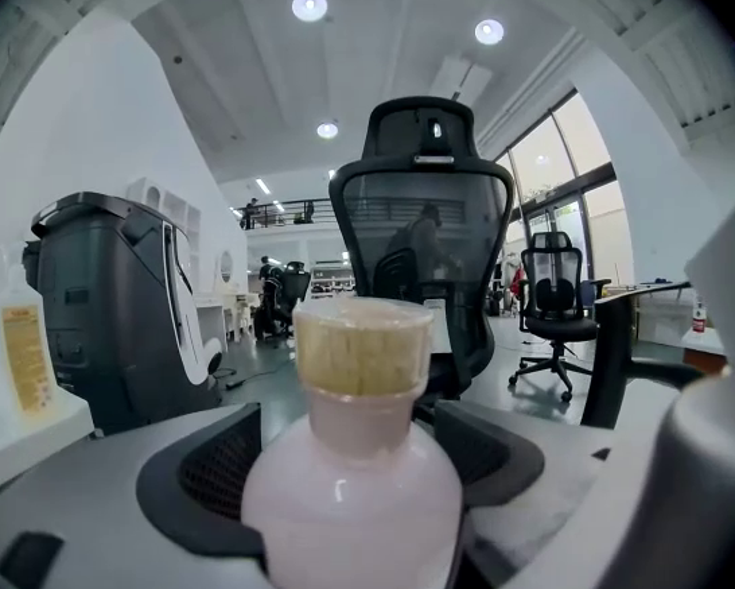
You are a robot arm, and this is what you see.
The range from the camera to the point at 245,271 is 375.5 cm.
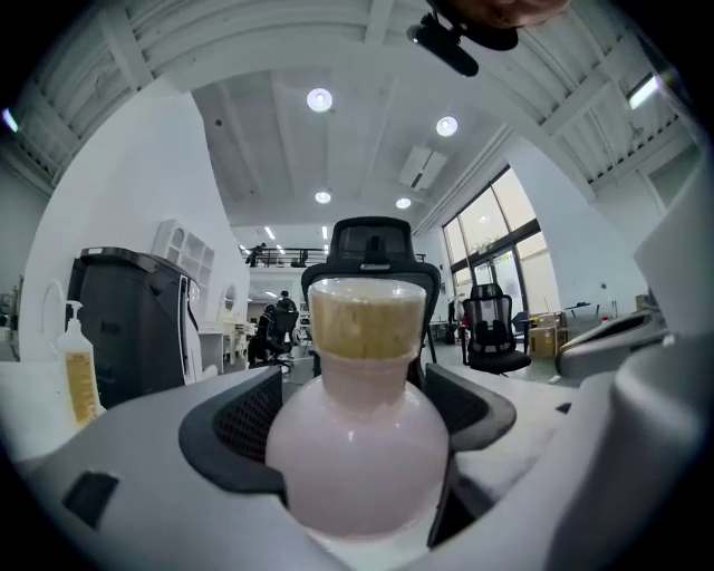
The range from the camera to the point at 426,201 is 545.2 cm.
